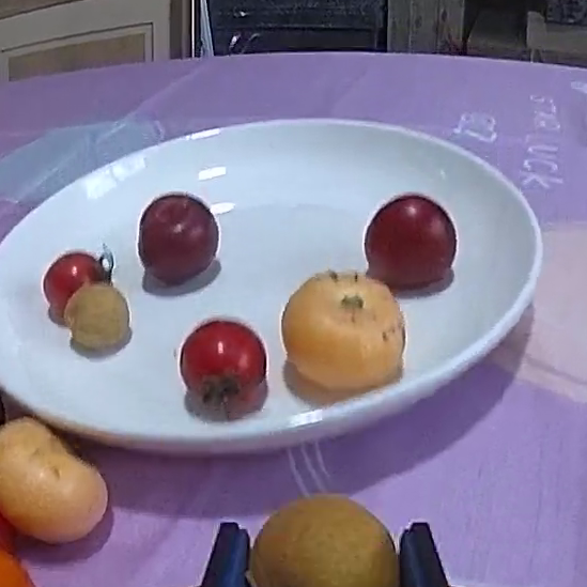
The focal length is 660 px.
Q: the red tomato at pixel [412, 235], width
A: 3.9 cm.
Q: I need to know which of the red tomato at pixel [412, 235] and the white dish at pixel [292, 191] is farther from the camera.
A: The white dish.
